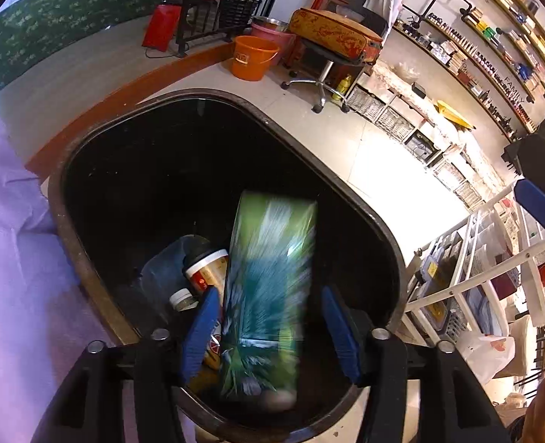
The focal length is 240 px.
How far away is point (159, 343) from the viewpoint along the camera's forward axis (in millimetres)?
65

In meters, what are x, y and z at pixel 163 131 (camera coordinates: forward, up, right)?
(0.214, 0.095, -0.114)

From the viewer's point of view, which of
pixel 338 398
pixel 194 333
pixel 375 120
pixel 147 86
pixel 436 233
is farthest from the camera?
pixel 375 120

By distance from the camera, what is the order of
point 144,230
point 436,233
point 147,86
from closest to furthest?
point 144,230 → point 147,86 → point 436,233

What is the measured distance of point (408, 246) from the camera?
1.054m

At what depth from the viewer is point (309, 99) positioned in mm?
1439

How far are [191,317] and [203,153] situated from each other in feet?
0.751

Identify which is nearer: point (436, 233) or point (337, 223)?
point (337, 223)

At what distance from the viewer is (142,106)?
0.599 feet

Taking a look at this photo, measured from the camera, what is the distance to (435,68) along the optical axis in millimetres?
1167

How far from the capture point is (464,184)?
1433 millimetres

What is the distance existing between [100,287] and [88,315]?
21 mm

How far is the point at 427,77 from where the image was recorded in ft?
4.152

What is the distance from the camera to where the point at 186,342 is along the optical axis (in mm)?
69

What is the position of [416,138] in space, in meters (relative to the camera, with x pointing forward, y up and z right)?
(1.467, 0.648, 1.093)

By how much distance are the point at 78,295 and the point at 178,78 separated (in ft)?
4.813

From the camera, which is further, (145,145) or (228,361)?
(145,145)

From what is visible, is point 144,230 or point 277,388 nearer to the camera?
point 277,388

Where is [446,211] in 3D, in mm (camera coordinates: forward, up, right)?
(1373, 85, 1273)

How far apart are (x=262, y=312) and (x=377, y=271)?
0.127 m

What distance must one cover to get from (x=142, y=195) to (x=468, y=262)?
84.0 cm

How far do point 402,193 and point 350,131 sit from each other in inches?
20.53

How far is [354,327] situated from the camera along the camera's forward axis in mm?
79
